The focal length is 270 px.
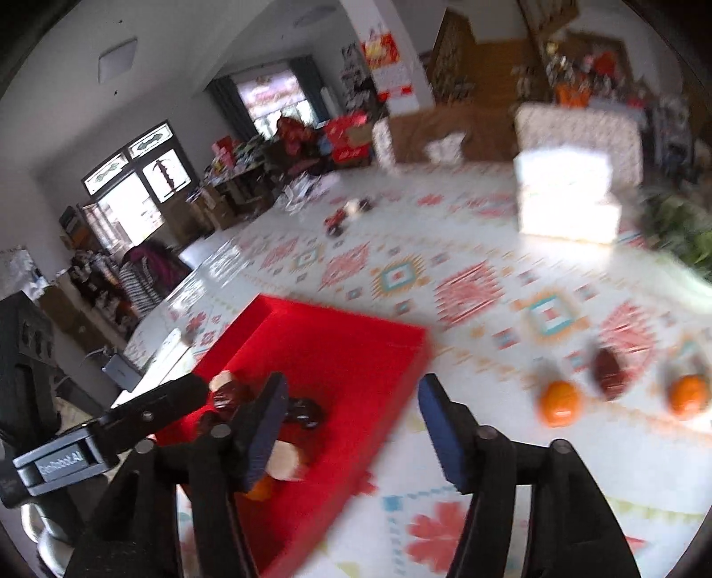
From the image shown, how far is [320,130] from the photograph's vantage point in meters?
3.041

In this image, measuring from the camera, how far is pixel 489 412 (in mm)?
170

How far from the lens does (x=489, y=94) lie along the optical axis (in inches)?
86.52

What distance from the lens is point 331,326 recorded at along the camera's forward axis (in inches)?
11.30

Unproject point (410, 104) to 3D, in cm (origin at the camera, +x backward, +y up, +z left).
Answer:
(-187.8, 178.7, -52.0)

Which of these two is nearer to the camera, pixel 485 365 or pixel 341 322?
pixel 485 365

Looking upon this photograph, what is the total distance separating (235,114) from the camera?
404.4 cm

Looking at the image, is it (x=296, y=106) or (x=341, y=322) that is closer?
(x=341, y=322)

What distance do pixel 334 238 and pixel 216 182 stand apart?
14.091 ft

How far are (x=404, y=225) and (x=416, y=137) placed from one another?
0.545 meters

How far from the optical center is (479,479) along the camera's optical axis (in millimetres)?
57

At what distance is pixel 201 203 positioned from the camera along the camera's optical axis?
3760 mm

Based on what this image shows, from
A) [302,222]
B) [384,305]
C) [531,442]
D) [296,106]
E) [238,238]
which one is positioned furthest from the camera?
[296,106]

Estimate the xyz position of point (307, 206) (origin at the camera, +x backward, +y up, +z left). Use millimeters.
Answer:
(-655, 257, 113)

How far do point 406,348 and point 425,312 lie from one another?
0.158ft

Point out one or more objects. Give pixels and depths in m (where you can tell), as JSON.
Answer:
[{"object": "green plant", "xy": [685, 231]}, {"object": "dark red-brown fruit", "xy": [610, 371]}, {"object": "white tissue box", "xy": [568, 195], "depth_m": 0.226}]

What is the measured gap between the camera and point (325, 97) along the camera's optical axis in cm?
518.7

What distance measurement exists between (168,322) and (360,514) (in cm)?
53.2
